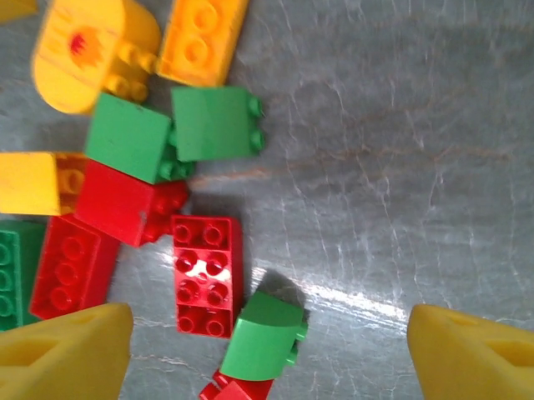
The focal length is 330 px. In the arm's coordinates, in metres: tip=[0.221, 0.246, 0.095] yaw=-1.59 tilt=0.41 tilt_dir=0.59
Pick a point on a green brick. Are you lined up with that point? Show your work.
Green brick: at (132, 141)
Spot straight below the gripper: (308, 247)
Gap right in the image ≈ -0.077 m
Gap up in the image ≈ 0.054 m
Image right, in the arm's axes = (cos(yaw), sin(yaw)) = (cos(-1.59), sin(-1.59)) = (-0.019, -1.000)
Image up, in the arm's axes = (-sin(yaw), cos(yaw)) = (1.000, -0.019)
Move = gap right × image right + gap up × image up = -0.077 × (-0.019, -1.000) + 0.054 × (1.000, -0.019) = (0.055, 0.076) m
New position = tip + move = (0.221, 0.246) + (0.055, 0.076) = (0.276, 0.322) m
Length of the move = √(0.055² + 0.076²) = 0.094 m
Lined up (within 0.02 m)? 0.094 ≥ 0.02, so no
